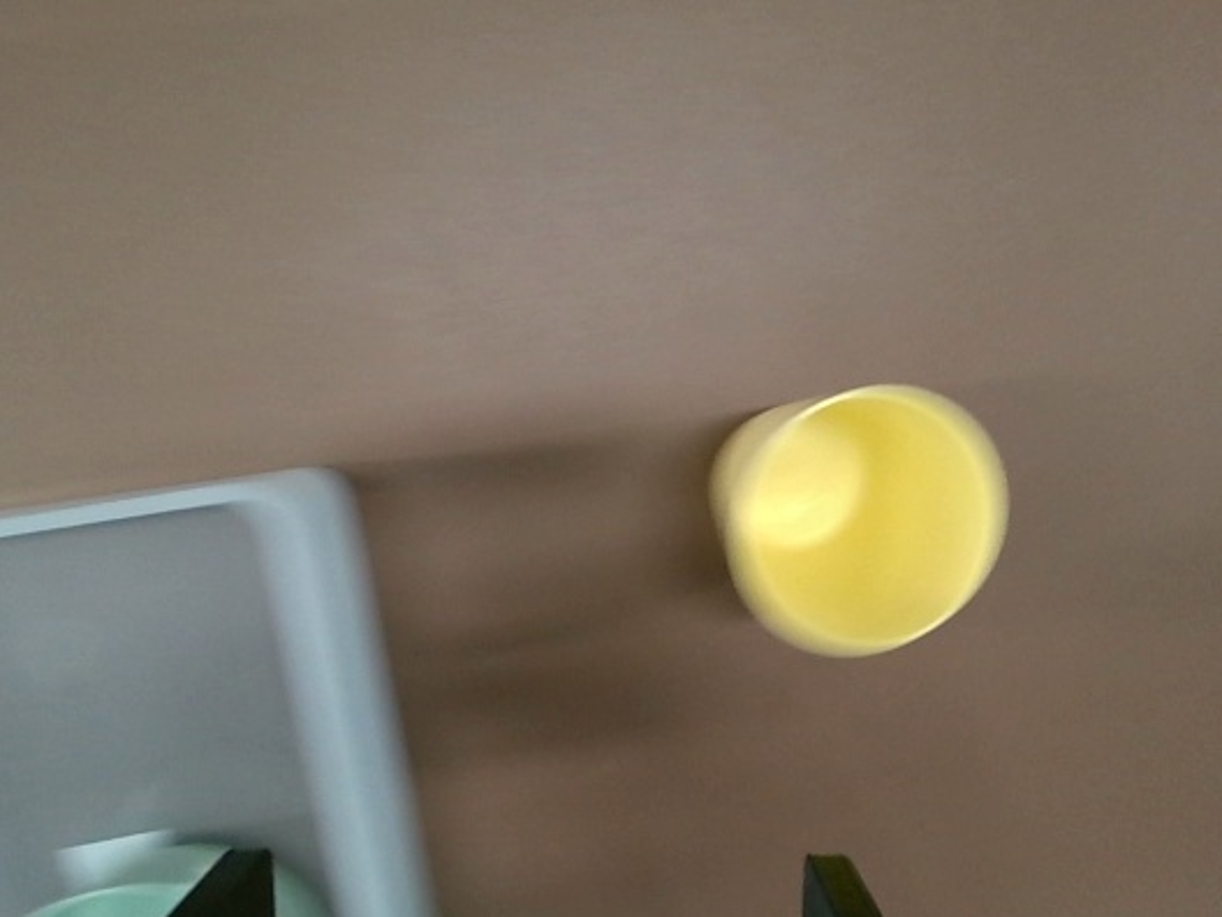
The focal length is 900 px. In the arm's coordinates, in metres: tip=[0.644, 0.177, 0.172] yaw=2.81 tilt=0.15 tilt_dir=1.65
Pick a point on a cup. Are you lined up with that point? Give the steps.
Cup: at (862, 501)
Where the gripper would land: (542, 587)
Gap right in the image ≈ 0.121 m
Gap up in the image ≈ 0.029 m
Image right, in the arm's axes = (cos(yaw), sin(yaw)) = (cos(2.81), sin(2.81)) = (-0.946, 0.326)
Image up, in the arm's axes = (-sin(yaw), cos(yaw)) = (-0.326, -0.946)
Move = gap right × image right + gap up × image up = 0.121 × (-0.946, 0.326) + 0.029 × (-0.326, -0.946) = (-0.124, 0.012) m
Goal = tip + move = (0.644, 0.177) + (-0.124, 0.012) = (0.520, 0.189) m
Length of the move = √((-0.124)² + 0.012²) = 0.125 m
Lined up (within 0.02 m)? 0.125 ≥ 0.02, so no
